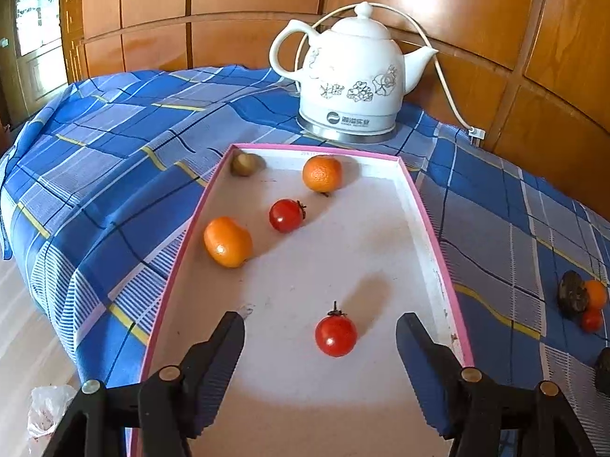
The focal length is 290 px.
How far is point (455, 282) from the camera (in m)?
0.22
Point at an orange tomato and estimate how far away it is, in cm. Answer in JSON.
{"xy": [227, 240], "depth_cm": 19.5}
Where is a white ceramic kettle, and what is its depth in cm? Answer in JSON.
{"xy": [356, 76], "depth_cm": 31.2}
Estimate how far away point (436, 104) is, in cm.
47.0
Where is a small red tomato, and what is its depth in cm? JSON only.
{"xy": [286, 213], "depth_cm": 23.2}
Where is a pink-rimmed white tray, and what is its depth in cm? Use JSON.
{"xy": [307, 428], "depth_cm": 13.9}
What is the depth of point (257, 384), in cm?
15.4
